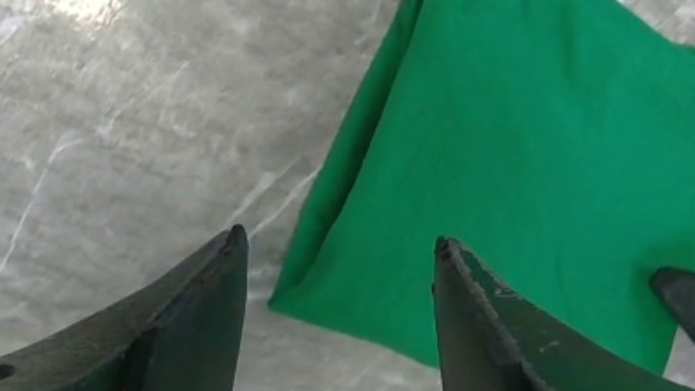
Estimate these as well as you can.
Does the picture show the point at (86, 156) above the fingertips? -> yes
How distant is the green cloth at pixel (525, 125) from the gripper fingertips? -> 20.8 centimetres
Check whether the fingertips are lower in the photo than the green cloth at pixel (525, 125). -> yes
